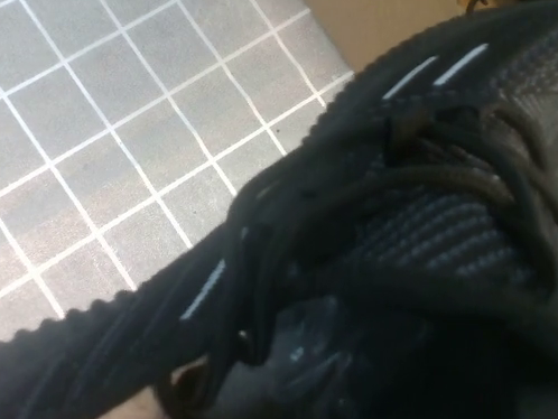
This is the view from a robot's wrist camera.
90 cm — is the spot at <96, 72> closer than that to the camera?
Yes
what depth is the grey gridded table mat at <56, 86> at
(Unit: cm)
Approximately 38.8 cm
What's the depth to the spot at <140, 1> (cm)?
Approximately 40.7 cm
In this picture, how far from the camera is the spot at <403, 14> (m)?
Approximately 0.339 m
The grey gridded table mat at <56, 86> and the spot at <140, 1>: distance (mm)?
Approximately 74 mm
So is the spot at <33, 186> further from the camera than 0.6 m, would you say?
No
